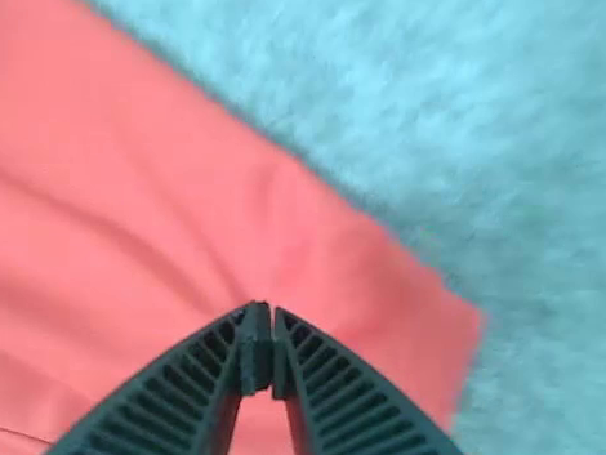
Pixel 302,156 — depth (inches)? 8.1 inches
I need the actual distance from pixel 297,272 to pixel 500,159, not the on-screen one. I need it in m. 0.086 meters
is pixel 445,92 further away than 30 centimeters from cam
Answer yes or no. no
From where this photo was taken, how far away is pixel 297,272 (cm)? 21.1 centimeters
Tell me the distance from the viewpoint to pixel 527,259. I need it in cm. 22.0 centimeters
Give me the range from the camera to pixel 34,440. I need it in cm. 20.6 centimeters
